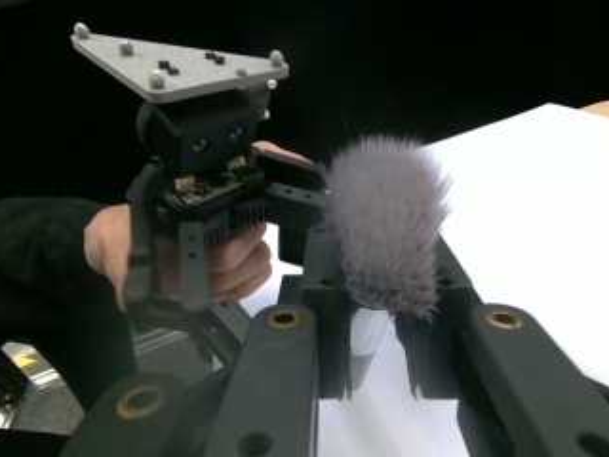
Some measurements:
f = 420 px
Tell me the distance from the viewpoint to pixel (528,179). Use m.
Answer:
about 0.411 meters
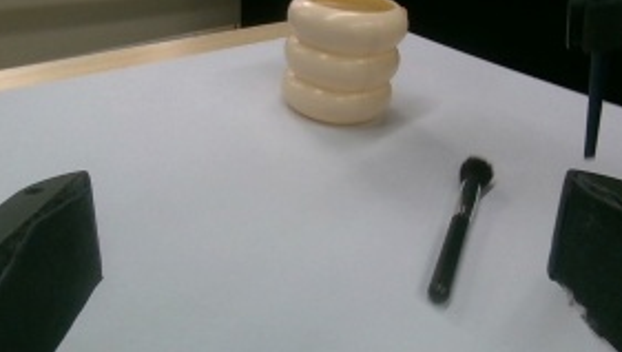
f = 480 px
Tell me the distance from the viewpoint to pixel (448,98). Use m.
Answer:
about 0.508 meters
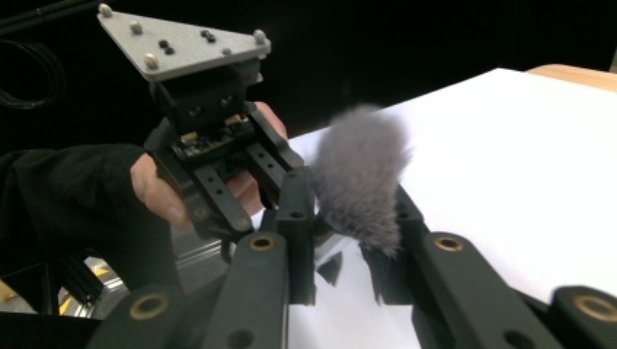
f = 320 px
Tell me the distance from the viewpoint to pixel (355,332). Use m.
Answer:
about 0.223 meters
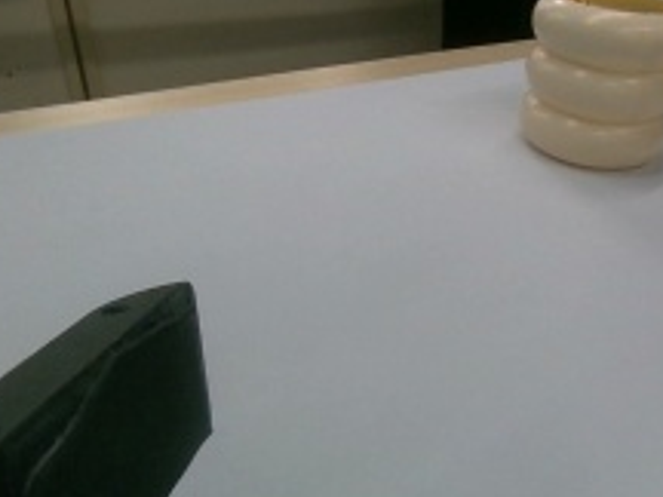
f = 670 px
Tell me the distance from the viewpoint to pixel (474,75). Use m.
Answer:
about 0.563 meters
